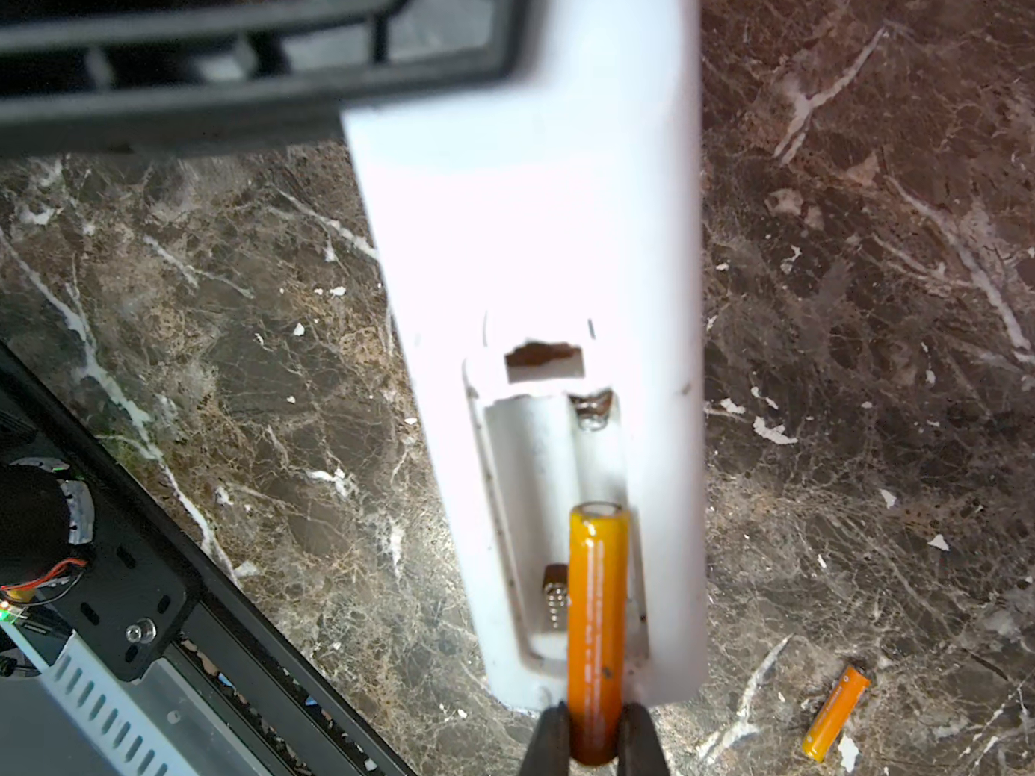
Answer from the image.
If you edit the photo so the orange battery at (596, 519) and the marble trade places, would the orange battery at (596, 519) then be on the left or right of the marble? -> Right.
To widen the gap between the orange battery at (596, 519) and the marble, which way in the picture should the orange battery at (596, 519) be slid, right or left? -> Left.
If the items were listed from top to bottom as they appear in the image, would the marble come after the orange battery at (596, 519)? -> No.
